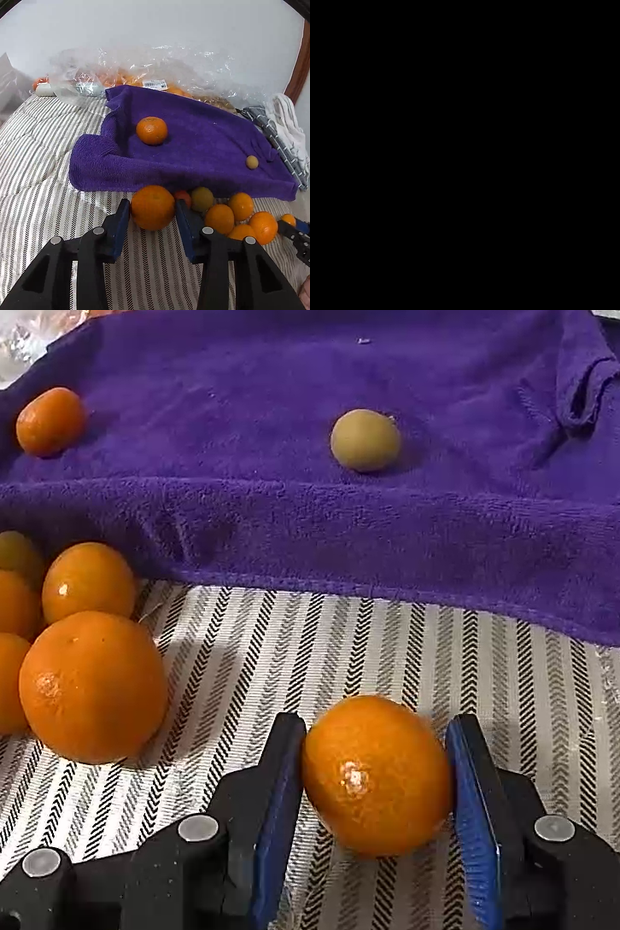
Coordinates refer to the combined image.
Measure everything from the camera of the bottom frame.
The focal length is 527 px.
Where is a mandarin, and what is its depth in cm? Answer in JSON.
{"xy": [376, 775], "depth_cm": 9.4}
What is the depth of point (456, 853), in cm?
10.9
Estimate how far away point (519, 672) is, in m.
0.141
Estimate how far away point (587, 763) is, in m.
0.120
